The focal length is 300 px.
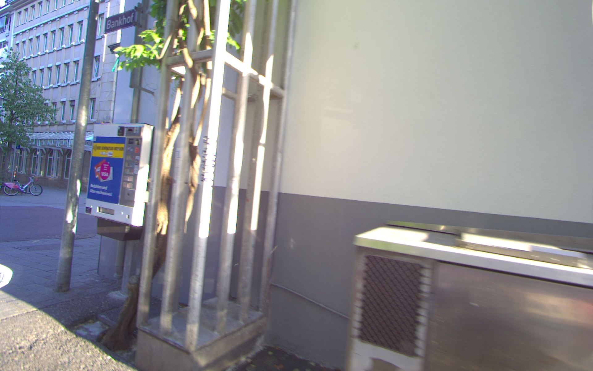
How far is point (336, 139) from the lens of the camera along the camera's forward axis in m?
2.64

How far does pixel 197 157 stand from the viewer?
8.36ft

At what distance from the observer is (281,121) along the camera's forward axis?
2.80m

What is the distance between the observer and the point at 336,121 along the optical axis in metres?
2.65

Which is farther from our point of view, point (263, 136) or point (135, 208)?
point (135, 208)

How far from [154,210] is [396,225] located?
253cm

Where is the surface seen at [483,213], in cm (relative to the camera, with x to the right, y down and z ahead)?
(127, 13, 208)

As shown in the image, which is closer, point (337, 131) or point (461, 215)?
point (461, 215)

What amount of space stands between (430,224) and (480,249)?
34 cm

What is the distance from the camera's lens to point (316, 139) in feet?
8.92

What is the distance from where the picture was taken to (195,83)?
7.24 ft

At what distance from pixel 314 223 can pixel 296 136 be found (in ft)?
2.57

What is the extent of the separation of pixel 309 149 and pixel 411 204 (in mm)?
997

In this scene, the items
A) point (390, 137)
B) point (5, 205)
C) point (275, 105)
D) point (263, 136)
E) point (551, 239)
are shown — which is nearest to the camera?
point (551, 239)

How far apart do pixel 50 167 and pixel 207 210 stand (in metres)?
30.5

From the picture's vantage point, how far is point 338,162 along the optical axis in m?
2.61

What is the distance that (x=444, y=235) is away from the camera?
211 centimetres

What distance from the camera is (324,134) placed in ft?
8.84

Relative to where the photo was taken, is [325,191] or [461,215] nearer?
[461,215]

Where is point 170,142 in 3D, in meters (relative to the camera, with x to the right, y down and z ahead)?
(-0.99, -0.39, 2.38)

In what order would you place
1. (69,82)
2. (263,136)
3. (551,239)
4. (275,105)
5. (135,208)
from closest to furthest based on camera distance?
(551,239), (263,136), (275,105), (135,208), (69,82)

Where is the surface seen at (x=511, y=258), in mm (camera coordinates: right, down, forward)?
(1350, 396, 1927)

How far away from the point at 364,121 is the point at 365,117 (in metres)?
0.03
